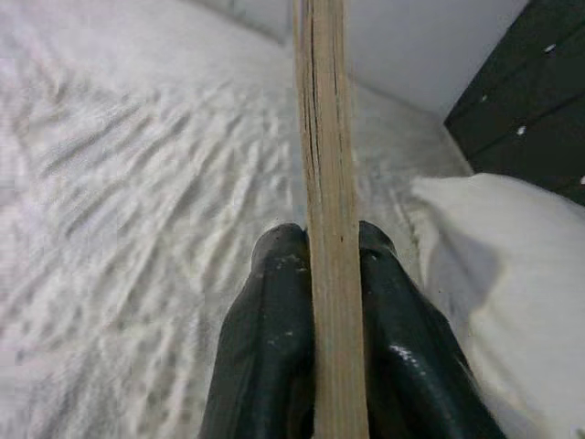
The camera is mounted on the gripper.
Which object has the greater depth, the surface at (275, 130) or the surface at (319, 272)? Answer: the surface at (275, 130)
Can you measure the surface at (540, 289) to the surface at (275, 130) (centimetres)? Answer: 50.9 centimeters
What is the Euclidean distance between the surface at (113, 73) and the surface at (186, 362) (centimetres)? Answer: 53.3 centimeters
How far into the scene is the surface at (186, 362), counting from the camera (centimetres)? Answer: 31.3 centimeters
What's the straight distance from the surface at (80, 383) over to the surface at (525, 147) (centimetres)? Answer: 96.7 centimeters
